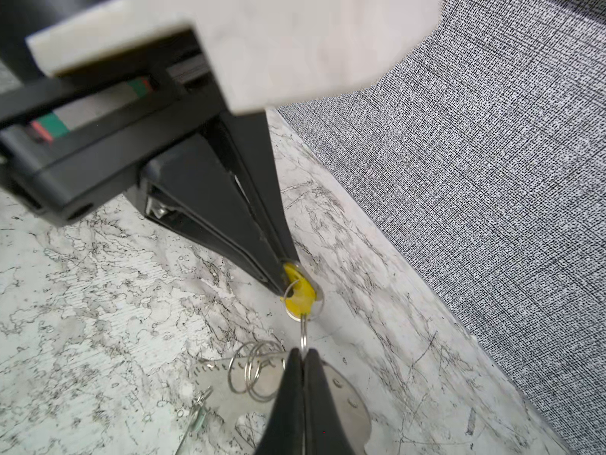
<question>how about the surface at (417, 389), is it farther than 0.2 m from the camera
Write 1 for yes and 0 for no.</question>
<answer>1</answer>
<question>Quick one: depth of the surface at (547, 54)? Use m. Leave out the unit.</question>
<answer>0.377</answer>
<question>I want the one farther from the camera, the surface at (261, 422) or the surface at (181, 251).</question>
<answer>surface at (181, 251)</answer>
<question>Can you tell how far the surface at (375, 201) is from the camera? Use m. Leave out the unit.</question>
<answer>0.638</answer>
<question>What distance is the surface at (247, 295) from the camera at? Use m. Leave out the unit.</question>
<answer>0.347</answer>
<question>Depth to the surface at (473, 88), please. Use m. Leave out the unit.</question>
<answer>0.453</answer>
